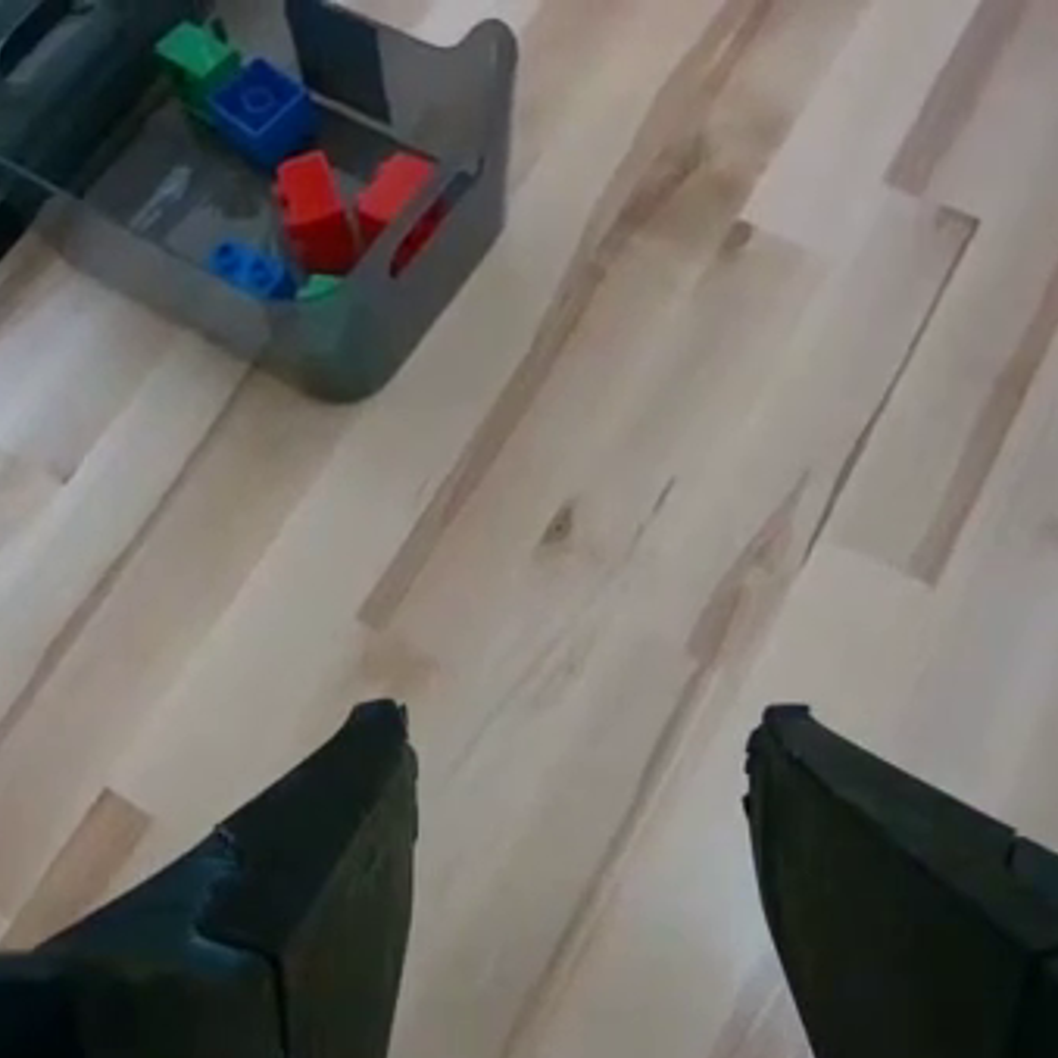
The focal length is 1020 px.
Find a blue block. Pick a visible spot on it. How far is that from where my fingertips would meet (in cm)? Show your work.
Where the fingertips would meet: at (586, 748), depth ≈ 11.0 cm
Blue block: at (257, 107), depth ≈ 42.7 cm
Forward = object depth - fingertip depth = 42.7 - 11.0 = 31.7 cm
Right of the fingertips ≈ -11.0 cm
Down from the fingertips ≈ -21.6 cm
Distance = √(forward² + right² + down²) = √(31.7² + (-11.0)² + (-21.6)²) = 39.9 cm
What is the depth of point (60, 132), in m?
0.430
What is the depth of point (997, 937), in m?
0.062
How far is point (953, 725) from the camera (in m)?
0.340
